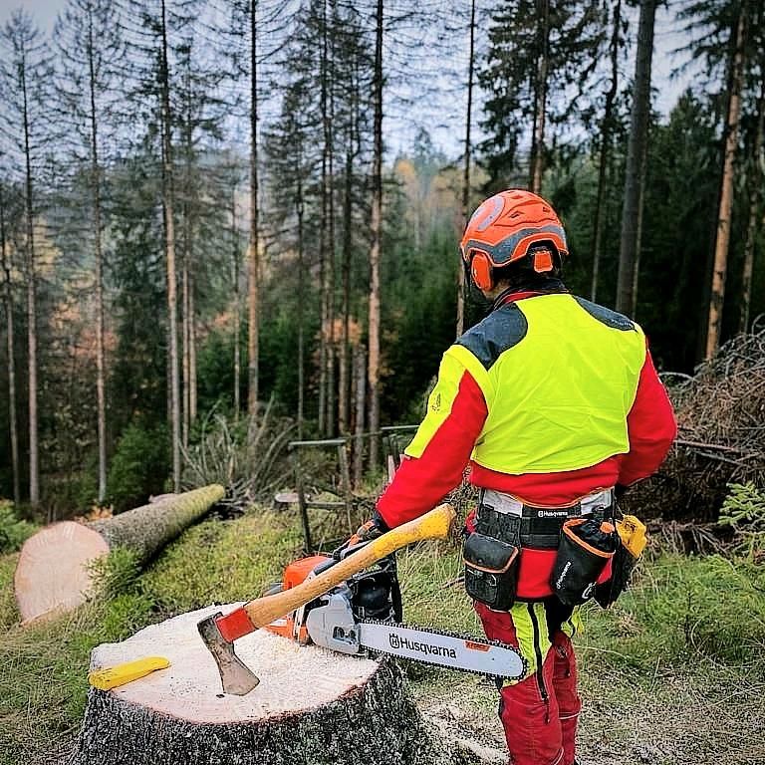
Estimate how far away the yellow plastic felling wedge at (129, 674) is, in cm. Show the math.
Edge pixels: (89, 683), (170, 662)
Actual size ≈ 30.2 cm
Size in the image = √((170 - 89)² + (683 - 662)²) = 84 px
Focal length ≈ 680 px
Distance from the camera = focal length · actual size / size in the image = 680 · 30.2 / 84 = 244.5 cm
